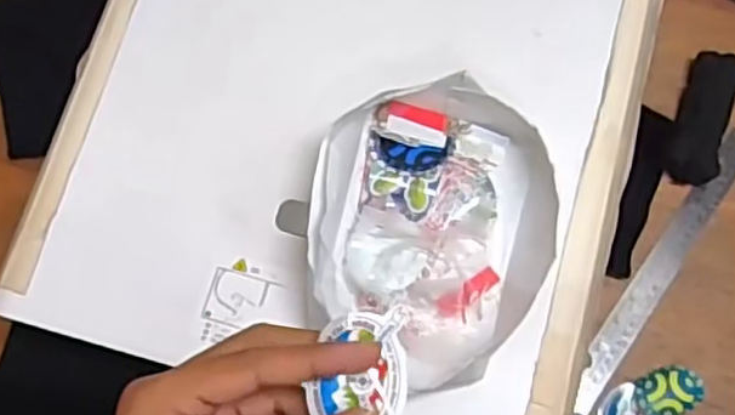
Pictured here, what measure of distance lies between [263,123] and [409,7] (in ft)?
0.46

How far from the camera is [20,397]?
2.027 feet

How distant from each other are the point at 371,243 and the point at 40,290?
9.11 inches

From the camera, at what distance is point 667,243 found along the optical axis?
0.74 meters

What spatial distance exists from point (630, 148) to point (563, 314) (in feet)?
0.46

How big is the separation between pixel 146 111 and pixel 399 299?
225mm

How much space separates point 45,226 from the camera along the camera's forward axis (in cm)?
56.4

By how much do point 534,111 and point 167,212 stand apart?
0.884 ft

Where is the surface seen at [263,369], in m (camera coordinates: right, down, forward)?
(-0.040, 0.062, 0.312)

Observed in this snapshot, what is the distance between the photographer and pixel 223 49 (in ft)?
1.93

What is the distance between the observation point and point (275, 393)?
34.8 centimetres

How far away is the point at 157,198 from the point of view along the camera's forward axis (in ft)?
1.86

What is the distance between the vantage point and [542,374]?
0.54 metres

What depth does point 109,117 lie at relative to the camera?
580 mm

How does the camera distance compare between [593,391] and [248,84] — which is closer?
[248,84]

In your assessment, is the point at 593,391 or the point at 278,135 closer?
the point at 278,135

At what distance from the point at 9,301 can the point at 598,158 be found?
42.4cm

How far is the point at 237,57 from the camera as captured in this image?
58.8 centimetres

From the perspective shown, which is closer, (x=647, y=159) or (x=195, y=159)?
(x=195, y=159)

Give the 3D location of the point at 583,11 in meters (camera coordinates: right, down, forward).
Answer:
(0.161, -0.146, 0.612)

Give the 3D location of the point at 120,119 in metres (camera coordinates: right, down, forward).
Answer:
(-0.178, -0.063, 0.578)
